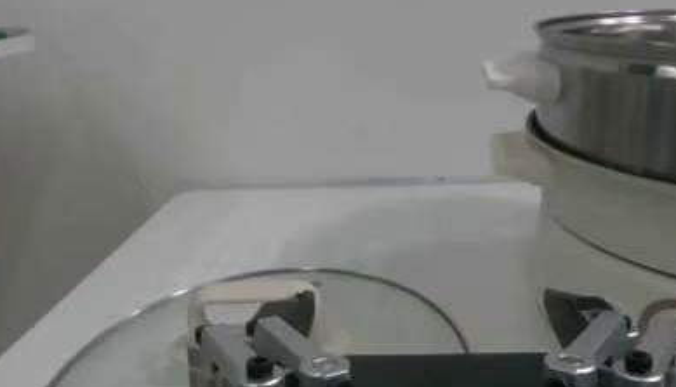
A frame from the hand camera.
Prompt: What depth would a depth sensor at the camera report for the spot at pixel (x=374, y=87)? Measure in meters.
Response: Approximately 0.712 meters

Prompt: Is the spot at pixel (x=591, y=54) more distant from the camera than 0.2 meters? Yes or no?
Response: Yes

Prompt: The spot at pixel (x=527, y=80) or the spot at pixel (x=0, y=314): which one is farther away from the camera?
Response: The spot at pixel (x=0, y=314)

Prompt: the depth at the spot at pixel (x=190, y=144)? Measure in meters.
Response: Approximately 0.778 meters

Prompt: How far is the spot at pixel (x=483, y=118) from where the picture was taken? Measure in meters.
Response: Approximately 0.706 meters

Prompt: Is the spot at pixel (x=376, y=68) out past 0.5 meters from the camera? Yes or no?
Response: Yes

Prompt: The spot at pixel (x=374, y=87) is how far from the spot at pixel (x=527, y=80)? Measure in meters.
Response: Approximately 0.370 meters

